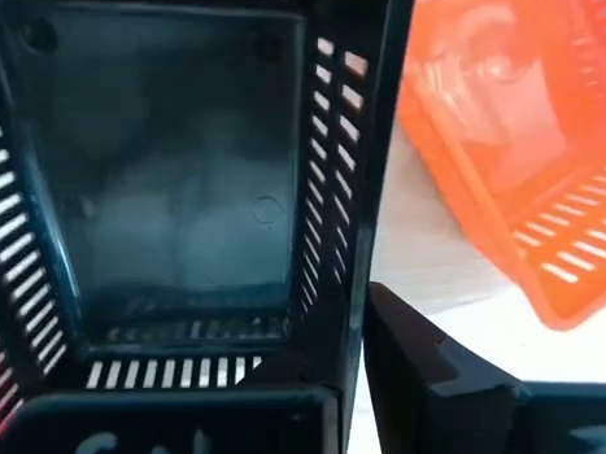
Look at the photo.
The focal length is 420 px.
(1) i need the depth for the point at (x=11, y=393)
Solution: 5.9 inches
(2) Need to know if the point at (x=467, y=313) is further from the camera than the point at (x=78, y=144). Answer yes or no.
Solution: Yes
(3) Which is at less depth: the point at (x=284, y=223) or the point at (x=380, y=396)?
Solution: The point at (x=380, y=396)
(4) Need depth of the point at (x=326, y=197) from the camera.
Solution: 5.9 inches
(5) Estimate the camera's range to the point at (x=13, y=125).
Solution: 6.2 inches
